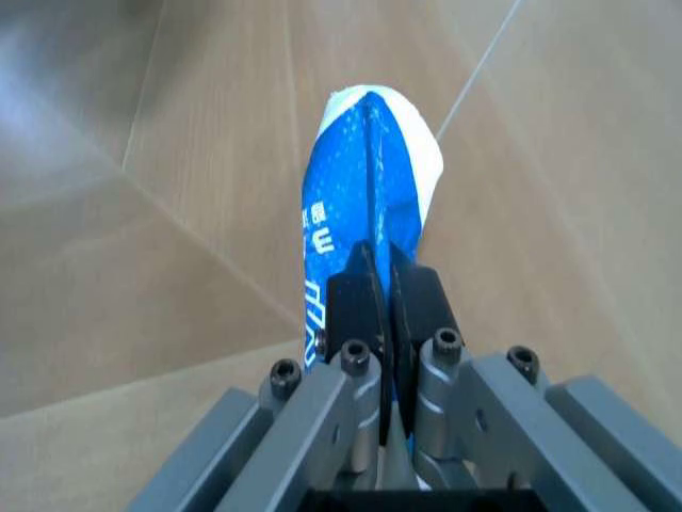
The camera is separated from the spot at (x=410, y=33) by 31.3 centimetres.
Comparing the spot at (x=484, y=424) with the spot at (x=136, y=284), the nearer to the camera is the spot at (x=484, y=424).
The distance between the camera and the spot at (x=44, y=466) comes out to 19.3 centimetres.
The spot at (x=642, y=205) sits 20.0 centimetres from the camera.
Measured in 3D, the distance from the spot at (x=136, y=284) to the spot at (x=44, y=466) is 9.1 centimetres.
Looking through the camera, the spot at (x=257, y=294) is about 21.7 centimetres away.
